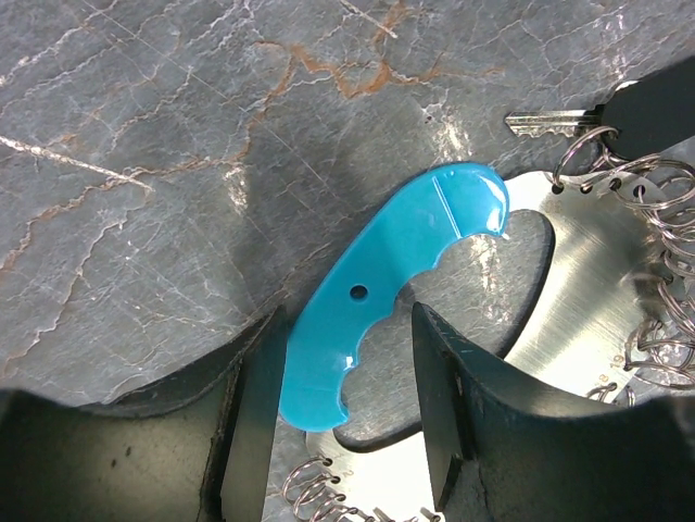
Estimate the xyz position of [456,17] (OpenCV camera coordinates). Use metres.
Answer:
(0.030, -0.072, 0.125)

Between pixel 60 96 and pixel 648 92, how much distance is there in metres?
0.180

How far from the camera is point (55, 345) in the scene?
0.150 metres

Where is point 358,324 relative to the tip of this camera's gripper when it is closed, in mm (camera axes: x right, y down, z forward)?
(4, 3, 1)

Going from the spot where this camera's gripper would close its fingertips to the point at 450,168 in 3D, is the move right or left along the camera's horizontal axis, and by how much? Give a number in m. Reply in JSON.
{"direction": "right", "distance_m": 0.033}

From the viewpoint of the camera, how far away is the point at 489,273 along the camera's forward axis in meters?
0.151

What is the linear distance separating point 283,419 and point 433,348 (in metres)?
0.081

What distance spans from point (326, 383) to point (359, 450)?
1.49 inches

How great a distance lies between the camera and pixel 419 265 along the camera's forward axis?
14.4 centimetres

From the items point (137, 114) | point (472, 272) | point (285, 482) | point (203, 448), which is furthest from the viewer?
point (285, 482)

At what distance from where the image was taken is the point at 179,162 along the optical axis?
0.133 meters

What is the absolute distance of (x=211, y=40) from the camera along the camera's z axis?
0.123 metres

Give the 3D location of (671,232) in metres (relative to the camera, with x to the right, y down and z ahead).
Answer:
(0.114, -0.011, 0.151)

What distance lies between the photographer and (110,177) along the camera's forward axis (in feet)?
0.437

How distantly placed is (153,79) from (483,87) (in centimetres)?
10.0

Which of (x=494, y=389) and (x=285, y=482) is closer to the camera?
(x=494, y=389)

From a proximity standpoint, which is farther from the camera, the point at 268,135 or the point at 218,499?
the point at 268,135

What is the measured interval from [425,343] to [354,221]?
0.046m

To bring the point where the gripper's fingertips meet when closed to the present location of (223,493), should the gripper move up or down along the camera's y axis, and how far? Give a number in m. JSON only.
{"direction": "down", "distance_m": 0.024}

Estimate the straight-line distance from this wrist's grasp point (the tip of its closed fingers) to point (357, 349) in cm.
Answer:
1.6

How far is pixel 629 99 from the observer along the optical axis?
0.132 meters

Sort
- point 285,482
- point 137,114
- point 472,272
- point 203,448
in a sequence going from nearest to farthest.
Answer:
point 203,448 < point 137,114 < point 472,272 < point 285,482

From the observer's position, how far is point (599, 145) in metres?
0.139

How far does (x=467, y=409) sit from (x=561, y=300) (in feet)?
0.316

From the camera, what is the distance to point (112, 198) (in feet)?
0.443

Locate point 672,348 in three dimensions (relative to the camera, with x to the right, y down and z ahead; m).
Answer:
(0.126, 0.034, 0.167)

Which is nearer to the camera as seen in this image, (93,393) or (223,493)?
(223,493)
